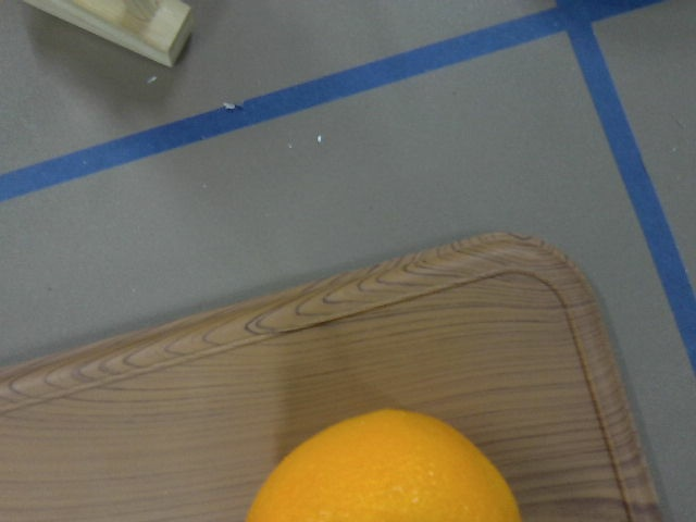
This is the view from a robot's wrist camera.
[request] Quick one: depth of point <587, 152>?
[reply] About 187 millimeters.
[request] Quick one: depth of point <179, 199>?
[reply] About 186 millimeters.
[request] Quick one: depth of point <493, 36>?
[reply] About 191 millimeters.
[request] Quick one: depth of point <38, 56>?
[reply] About 191 millimeters.
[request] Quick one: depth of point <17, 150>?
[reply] About 188 millimeters.
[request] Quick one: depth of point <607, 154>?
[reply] About 187 millimeters.
